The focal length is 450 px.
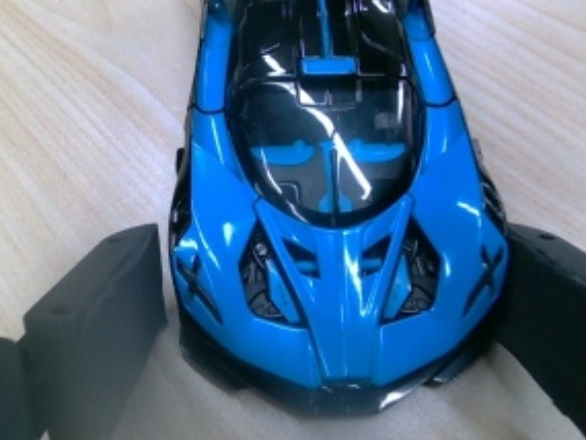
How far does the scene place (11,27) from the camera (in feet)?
0.508

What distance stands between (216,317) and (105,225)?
58mm

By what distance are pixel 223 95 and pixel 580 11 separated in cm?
14.4

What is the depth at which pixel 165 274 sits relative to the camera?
95 mm

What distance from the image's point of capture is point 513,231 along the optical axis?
8.3 centimetres

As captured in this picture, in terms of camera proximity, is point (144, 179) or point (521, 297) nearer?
point (521, 297)

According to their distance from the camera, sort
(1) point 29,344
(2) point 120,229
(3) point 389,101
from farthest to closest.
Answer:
(2) point 120,229
(3) point 389,101
(1) point 29,344

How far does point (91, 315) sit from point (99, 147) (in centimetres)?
7.9

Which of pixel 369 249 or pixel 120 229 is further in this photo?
pixel 120 229

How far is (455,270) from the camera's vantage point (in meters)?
0.076

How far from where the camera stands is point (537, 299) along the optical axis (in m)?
0.075

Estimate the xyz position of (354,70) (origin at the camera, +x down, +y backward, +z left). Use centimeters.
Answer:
(-2.7, -8.3, -1.1)

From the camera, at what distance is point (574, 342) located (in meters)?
0.068

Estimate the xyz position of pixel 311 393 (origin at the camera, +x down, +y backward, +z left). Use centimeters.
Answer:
(2.8, -7.1, -0.3)

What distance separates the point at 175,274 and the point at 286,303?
2.0cm

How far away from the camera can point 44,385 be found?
61 millimetres

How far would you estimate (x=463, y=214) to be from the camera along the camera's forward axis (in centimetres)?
7.8

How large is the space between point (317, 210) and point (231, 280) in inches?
0.74

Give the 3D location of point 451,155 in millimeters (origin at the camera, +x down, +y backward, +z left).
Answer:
(-12, -82, -29)

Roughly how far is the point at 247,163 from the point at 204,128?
0.038ft

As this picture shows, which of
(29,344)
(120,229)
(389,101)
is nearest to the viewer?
(29,344)

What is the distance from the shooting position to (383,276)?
0.243 ft

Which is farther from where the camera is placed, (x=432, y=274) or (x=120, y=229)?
(x=120, y=229)
